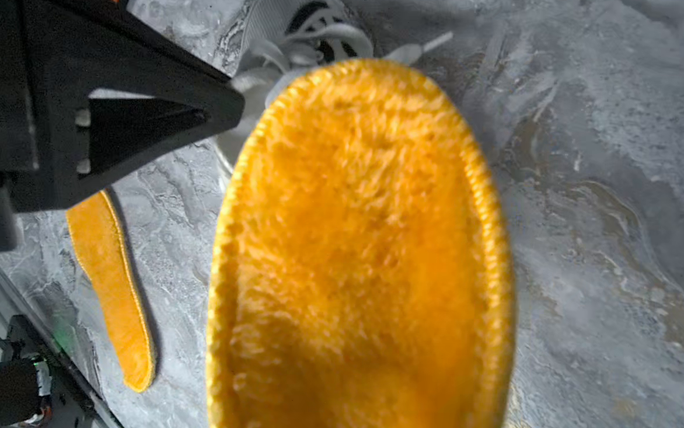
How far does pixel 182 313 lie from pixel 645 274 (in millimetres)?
310

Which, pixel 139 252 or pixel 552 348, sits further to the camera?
pixel 139 252

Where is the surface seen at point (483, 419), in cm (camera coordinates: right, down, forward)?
(2.6, 3.5, 6.9)

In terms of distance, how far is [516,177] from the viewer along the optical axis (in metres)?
0.206

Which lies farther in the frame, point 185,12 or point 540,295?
point 185,12

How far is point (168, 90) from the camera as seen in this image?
0.159 m

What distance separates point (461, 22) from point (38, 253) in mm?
522

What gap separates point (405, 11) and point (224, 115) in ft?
0.455

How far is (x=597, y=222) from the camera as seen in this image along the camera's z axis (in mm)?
186

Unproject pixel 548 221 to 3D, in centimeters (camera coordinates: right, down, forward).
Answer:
(10.4, 0.3, 19.7)

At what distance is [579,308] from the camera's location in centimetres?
18.6

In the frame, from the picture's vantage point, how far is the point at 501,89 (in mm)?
214

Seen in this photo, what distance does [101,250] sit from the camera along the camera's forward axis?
0.385 metres

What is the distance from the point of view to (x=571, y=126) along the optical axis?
19.6cm

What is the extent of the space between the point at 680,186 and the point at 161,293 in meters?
0.356

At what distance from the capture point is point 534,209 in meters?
0.200

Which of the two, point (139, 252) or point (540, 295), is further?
point (139, 252)
